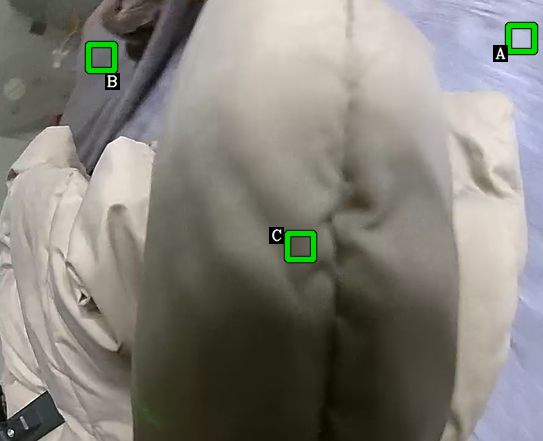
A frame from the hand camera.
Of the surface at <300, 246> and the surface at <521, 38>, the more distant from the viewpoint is the surface at <521, 38>.
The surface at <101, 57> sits 1034 mm from the camera.
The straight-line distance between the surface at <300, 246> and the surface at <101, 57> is 1228 mm.
